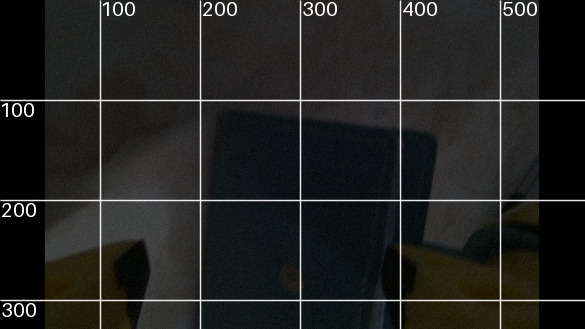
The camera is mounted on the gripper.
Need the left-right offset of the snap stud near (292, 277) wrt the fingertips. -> Right: 0.4 inches.
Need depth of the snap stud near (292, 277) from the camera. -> 4.5 inches.
